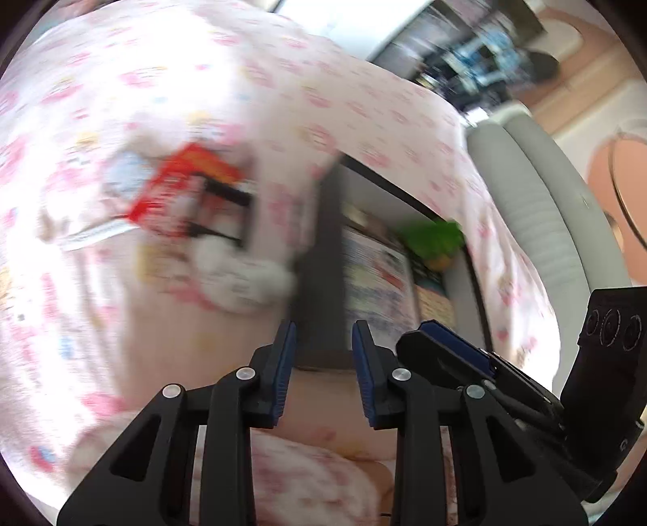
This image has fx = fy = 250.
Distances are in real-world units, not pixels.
Q: Measure the straight-line distance from the point at (x=153, y=282) to the point at (x=274, y=349). Answer in a sentence.
A: The 3D distance between the point at (x=153, y=282) and the point at (x=274, y=349) comes to 0.171 meters.
Q: Would you say the point at (x=274, y=349) lies more than 0.2 meters from where the camera is? Yes or no?
A: no
Q: In the actual world, the point at (x=218, y=181) is how far from the point at (x=277, y=402)? Answer in a sentence.
A: From the point at (x=218, y=181) to the point at (x=277, y=402) it is 0.266 meters.
Q: Any idea how far the point at (x=161, y=210) is from the point at (x=407, y=252)? Answer in a sentence.
A: A string stretched from the point at (x=161, y=210) to the point at (x=407, y=252) would measure 0.343 meters.
